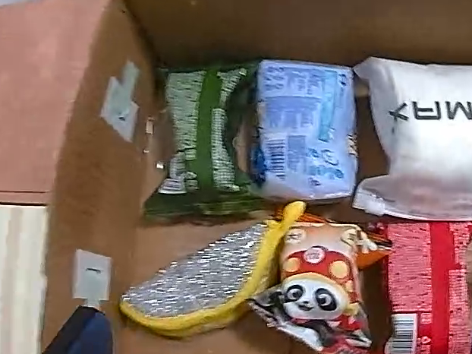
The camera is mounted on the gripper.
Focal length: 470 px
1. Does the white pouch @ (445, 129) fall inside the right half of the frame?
yes
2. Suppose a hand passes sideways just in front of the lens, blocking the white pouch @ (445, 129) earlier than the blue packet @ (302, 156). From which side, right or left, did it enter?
right
